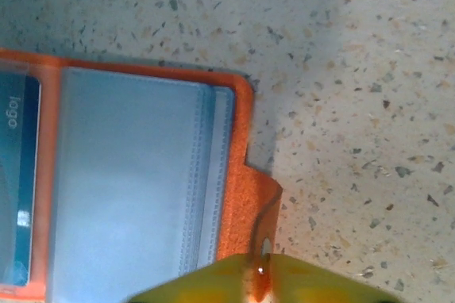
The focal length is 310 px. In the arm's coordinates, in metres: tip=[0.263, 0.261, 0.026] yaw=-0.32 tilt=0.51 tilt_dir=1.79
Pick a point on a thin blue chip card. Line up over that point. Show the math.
Thin blue chip card: pixel (20, 90)
Spot straight below the gripper: (272, 252)
Offset right in the image ≈ -0.093 m
Offset up in the image ≈ 0.060 m
Image right, in the arm's axes = (cos(yaw), sin(yaw)) = (cos(-0.32), sin(-0.32)) = (0.949, -0.315)
Image up, in the arm's axes = (-sin(yaw), cos(yaw)) = (0.315, 0.949)
Move = offset right × image right + offset up × image up = -0.093 × (0.949, -0.315) + 0.060 × (0.315, 0.949) = (-0.069, 0.086) m
New position = tip + move = (0.263, 0.261) + (-0.069, 0.086) = (0.194, 0.347) m
Distance to move = √((-0.069)² + 0.086²) = 0.110 m
Lined up before moving (within 0.02 m)? 0.110 ≥ 0.02, so no
